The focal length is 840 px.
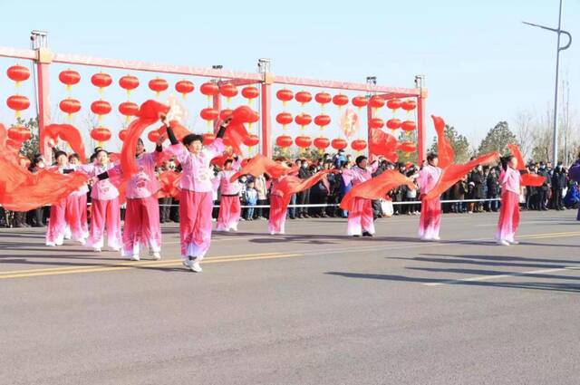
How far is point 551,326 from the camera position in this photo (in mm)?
7051

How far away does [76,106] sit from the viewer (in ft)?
65.6

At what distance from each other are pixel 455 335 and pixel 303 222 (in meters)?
15.6

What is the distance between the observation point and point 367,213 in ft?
54.4

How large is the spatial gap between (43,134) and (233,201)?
505 cm

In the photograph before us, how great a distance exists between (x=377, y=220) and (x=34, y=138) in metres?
14.7

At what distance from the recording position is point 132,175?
11.9 m

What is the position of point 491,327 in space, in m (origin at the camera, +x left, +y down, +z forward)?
(-1.67, 1.12, 6.98)

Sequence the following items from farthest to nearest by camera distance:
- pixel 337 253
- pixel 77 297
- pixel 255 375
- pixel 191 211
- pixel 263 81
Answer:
pixel 263 81
pixel 337 253
pixel 191 211
pixel 77 297
pixel 255 375

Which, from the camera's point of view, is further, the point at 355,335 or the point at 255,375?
the point at 355,335

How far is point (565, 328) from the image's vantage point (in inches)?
275

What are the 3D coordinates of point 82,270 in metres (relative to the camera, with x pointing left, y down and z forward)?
(2.60, 0.98, 10.57)

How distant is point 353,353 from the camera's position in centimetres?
595

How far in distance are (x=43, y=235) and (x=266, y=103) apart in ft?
30.0

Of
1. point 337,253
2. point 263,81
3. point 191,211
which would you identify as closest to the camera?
point 191,211

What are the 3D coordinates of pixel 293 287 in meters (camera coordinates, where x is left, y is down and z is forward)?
(-0.03, 1.03, 9.16)

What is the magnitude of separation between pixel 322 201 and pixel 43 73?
9401mm

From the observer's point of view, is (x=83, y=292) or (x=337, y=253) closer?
(x=83, y=292)

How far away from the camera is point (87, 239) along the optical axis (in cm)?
1393

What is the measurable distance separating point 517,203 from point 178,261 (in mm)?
6654

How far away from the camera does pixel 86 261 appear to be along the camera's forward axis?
11836 millimetres

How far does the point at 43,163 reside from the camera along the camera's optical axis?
54.6 ft

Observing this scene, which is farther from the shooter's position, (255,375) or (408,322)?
(408,322)
